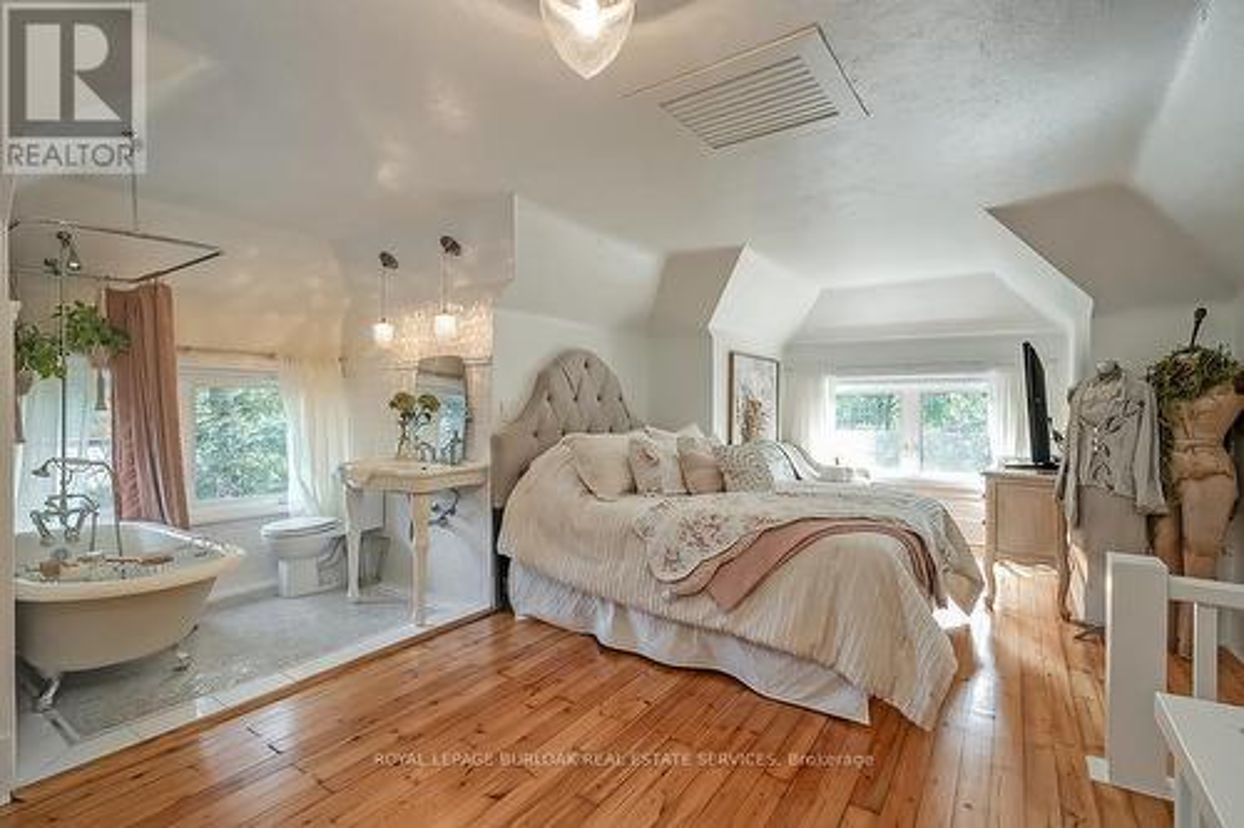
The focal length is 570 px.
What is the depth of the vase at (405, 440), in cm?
371.1
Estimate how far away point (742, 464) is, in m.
3.395
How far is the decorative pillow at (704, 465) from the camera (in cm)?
339.5
